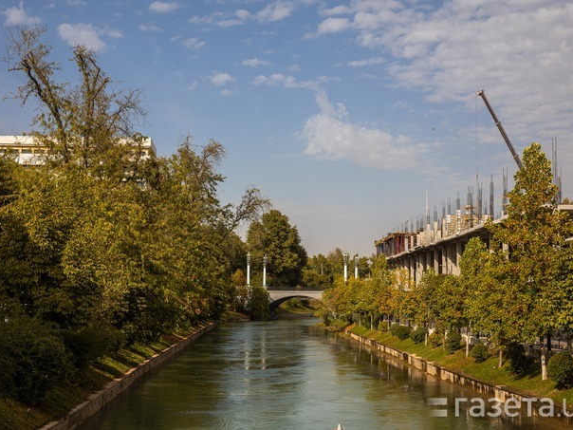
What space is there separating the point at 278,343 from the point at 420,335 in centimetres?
2188

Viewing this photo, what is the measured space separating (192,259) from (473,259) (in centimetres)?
2595

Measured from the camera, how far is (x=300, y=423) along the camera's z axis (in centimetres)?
2993

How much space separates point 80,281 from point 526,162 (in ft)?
69.7

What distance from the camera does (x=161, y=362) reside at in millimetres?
52320

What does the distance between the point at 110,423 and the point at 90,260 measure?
21.1 ft

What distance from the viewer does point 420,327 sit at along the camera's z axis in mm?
60227

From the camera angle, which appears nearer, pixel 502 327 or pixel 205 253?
pixel 502 327

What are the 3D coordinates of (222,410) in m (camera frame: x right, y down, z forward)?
(-2.85, 8.71, 33.20)

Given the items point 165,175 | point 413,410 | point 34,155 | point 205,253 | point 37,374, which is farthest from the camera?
point 205,253

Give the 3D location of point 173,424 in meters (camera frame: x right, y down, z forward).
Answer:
(-4.48, 8.28, 29.39)

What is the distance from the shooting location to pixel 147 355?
161 ft

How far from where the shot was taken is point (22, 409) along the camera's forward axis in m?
22.8

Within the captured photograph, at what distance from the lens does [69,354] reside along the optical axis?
87.4 ft

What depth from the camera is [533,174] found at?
35419 mm

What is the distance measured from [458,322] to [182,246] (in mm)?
25007

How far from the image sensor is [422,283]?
64764 millimetres

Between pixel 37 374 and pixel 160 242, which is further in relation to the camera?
pixel 160 242

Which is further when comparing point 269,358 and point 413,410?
point 269,358

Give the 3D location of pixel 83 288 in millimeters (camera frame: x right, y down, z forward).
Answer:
(-8277, 2971, 30260)

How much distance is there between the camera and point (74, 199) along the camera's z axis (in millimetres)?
38244

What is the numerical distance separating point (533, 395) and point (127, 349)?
2472 cm

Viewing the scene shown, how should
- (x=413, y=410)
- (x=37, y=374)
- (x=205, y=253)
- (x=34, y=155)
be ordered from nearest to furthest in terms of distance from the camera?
(x=37, y=374)
(x=413, y=410)
(x=34, y=155)
(x=205, y=253)
